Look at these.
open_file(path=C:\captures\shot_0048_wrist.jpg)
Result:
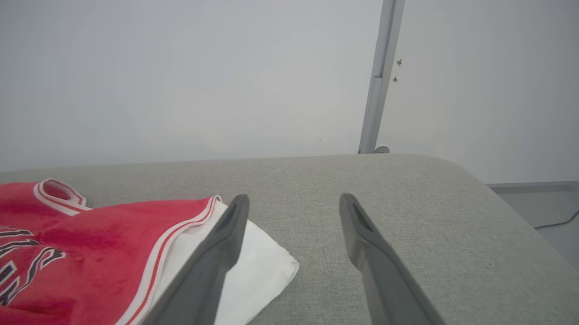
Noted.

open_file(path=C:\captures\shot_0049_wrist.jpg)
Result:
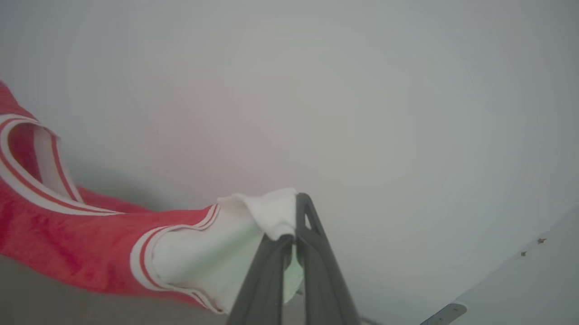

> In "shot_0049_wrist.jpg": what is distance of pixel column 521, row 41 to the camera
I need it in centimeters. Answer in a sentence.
Seen from the camera, pixel column 521, row 41 lies at a depth of 24.2 centimetres.
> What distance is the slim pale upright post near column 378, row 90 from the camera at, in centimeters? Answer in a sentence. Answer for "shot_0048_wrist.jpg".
Along the camera's viewing axis, the slim pale upright post near column 378, row 90 is 56.1 centimetres out.
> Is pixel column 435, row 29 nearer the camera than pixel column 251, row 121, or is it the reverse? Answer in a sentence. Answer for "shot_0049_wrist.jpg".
Comparing how far pixel column 435, row 29 and pixel column 251, row 121 are from the camera, the nearer is pixel column 435, row 29.
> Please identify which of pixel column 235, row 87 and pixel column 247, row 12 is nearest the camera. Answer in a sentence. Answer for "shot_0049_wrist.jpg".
Between pixel column 235, row 87 and pixel column 247, row 12, the one that comes first in depth is pixel column 247, row 12.
